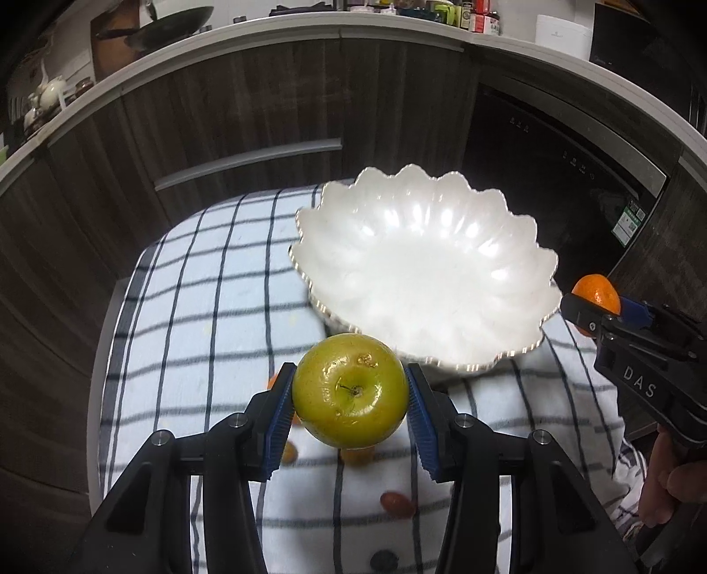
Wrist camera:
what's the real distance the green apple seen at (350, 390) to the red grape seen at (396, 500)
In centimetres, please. Around 14.2 centimetres.
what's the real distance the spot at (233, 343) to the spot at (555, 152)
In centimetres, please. Around 69.2 centimetres.
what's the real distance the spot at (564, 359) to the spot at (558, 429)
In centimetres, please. Around 8.1 centimetres.
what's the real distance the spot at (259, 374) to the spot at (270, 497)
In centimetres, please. Around 11.5 centimetres.
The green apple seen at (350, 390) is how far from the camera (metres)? About 0.090 metres from the camera.
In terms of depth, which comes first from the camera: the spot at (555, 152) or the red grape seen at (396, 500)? That's the red grape seen at (396, 500).
